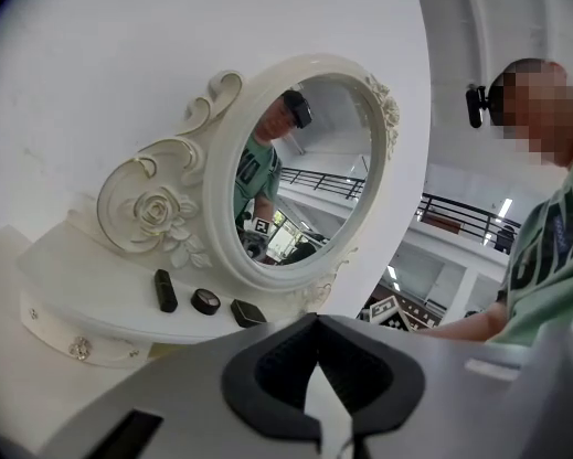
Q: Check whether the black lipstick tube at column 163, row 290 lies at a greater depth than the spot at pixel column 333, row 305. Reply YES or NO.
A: NO
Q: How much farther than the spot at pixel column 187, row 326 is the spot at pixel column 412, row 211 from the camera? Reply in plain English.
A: 88.2 cm, approximately.
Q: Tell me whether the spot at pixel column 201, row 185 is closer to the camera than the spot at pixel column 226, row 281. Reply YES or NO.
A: YES
